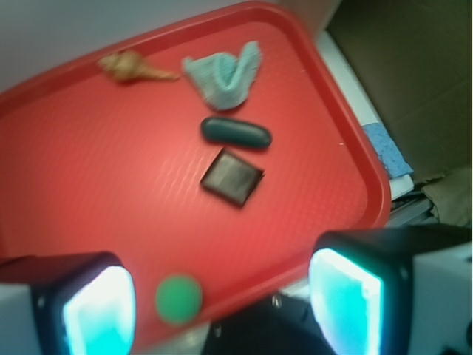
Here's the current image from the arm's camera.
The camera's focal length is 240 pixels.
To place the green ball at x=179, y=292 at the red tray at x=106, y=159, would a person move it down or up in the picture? up
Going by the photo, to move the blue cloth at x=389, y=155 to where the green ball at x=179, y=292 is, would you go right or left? left
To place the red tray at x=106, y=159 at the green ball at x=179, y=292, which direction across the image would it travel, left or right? right
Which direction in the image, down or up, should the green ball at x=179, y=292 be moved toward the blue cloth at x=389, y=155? up
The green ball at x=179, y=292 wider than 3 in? no
